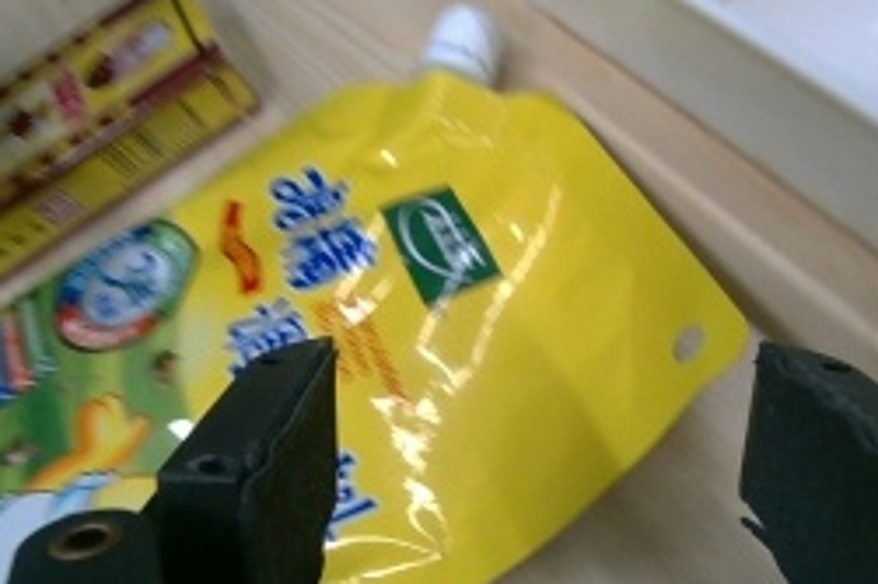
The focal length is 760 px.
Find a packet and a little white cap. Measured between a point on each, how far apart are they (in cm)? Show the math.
Packet: at (435, 232), depth: about 18.1 cm
Little white cap: at (466, 43), depth: about 20.2 cm
Difference in the image plane: about 5.4 cm
Depth difference = 20.2 - 18.1 = 2.1 cm
Total distance = sqrt(difference in the image plane^2 + depth difference^2) = sqrt(5.4^2 + 2.1^2) = 5.8 cm
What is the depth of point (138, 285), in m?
0.20
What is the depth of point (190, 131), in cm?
23.8
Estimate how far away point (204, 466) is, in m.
0.07
